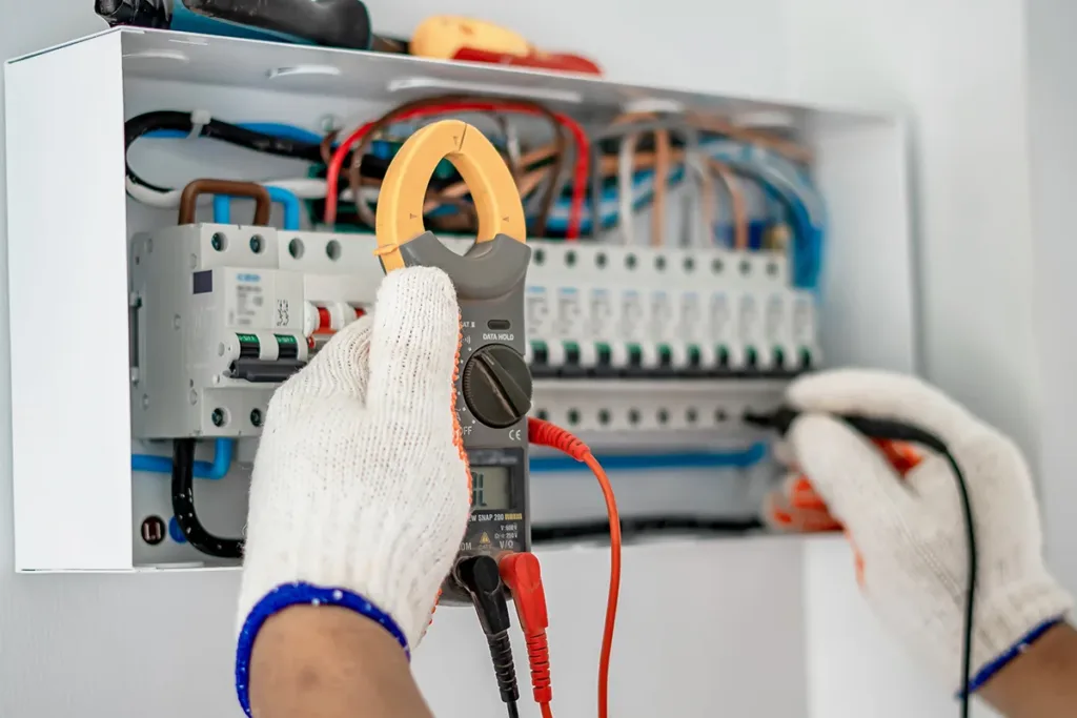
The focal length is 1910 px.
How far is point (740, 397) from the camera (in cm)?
100.8
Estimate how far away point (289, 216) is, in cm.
87.6
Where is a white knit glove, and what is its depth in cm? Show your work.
Position in the image: (365, 465)
Edge pixels: (326, 600), (423, 268)
Apparent size = sqrt((423 - 326)^2 + (600 - 268)^2) = 346 px
Actual size ≈ 12.9 cm
Distance = focal length * actual size / apparent size = 1910 * 12.9 / 346 = 71.2 cm
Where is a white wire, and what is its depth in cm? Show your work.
Position in the image: (283, 184)
Edge pixels: (128, 195), (350, 190)
Apparent size = sqrt((350 - 128)^2 + (195 - 190)^2) = 222 px
Actual size ≈ 9.9 cm
Distance = focal length * actual size / apparent size = 1910 * 9.9 / 222 = 85.2 cm
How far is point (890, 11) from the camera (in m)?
1.029
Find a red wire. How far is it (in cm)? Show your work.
Position in the image: (473, 106)
Edge pixels: (334, 151), (589, 156)
Apparent size = sqrt((589 - 334)^2 + (156 - 151)^2) = 255 px
Actual size ≈ 12.5 cm
Distance = focal length * actual size / apparent size = 1910 * 12.5 / 255 = 93.6 cm
